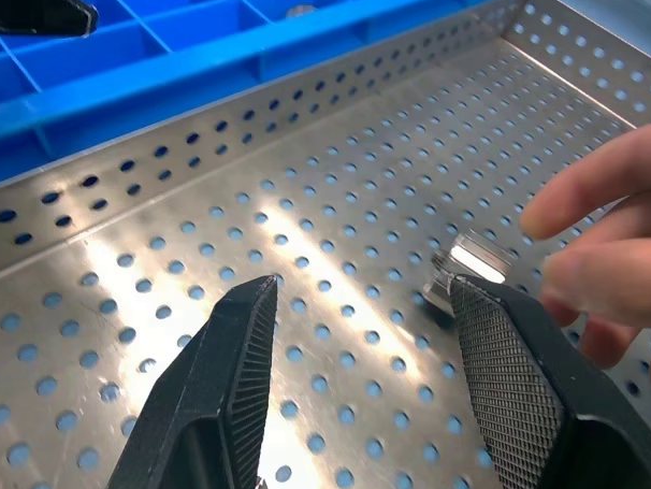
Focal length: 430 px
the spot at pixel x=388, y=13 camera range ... 9 inches
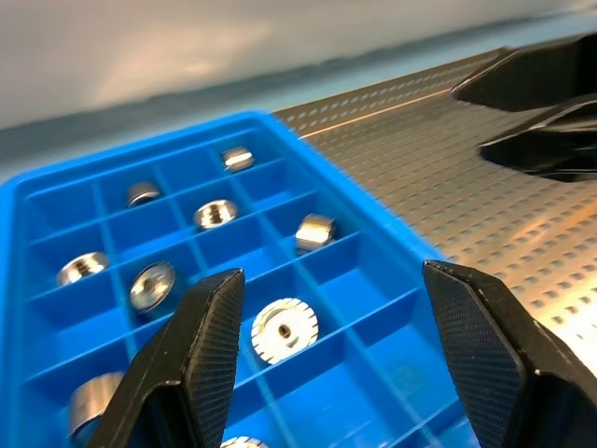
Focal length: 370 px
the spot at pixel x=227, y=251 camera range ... 11 inches
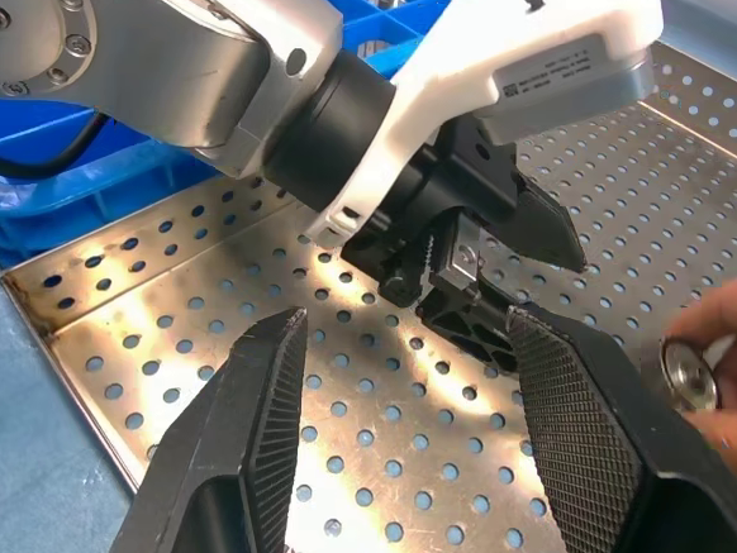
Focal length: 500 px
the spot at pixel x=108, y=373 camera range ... 8 inches
